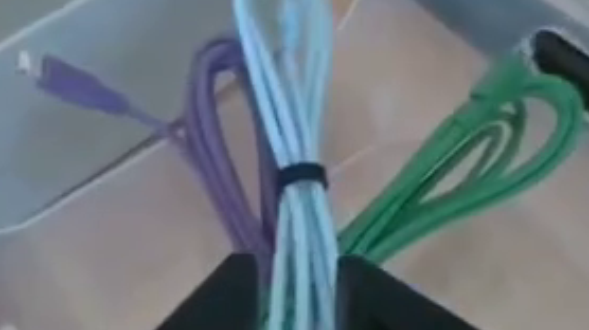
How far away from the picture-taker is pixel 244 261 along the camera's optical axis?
0.336 ft

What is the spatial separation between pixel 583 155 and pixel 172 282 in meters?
0.14

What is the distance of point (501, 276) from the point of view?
0.721 feet

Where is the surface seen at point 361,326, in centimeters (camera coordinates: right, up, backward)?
(0.8, -2.1, -9.0)

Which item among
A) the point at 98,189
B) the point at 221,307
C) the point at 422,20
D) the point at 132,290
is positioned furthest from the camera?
the point at 422,20

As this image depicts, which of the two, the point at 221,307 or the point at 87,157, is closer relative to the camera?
the point at 221,307

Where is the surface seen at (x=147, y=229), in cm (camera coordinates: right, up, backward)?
(-5.2, -2.3, -23.8)

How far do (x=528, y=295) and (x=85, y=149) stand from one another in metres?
0.15

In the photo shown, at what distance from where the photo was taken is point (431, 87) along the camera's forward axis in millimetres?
262

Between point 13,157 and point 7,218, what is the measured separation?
0.03 metres

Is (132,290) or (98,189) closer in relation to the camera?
(132,290)

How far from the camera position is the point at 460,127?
0.19 m

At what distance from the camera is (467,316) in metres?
0.21

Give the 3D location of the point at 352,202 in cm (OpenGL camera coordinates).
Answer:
(1.9, -1.3, -23.7)

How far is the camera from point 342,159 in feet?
0.81

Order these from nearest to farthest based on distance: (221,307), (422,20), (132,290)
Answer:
(221,307) < (132,290) < (422,20)

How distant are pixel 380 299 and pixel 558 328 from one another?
0.14 metres

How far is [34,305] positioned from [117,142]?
0.06 meters

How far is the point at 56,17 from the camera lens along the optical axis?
18.2 cm

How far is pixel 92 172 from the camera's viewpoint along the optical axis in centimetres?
24.8

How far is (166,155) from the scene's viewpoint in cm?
25.4

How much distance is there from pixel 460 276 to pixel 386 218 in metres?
0.05
